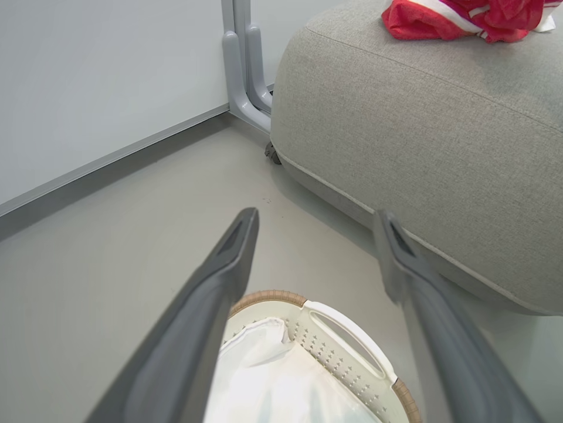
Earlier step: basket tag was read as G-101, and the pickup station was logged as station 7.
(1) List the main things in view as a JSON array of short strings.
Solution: ["gripper fingers", "basket", "white material in the basket", "grey upholstered furniture", "red and white cloth item", "white panel", "grey posts", "caster wheel", "floor"]
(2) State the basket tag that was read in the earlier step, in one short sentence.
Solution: The basket tag was read as G-101.
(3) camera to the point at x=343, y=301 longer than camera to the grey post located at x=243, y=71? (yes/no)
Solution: No
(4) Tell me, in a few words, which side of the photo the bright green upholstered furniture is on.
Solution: It's grey, not green; right side.
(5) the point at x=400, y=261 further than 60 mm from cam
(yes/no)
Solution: Yes
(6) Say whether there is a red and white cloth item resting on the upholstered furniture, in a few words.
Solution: Yes, there is.
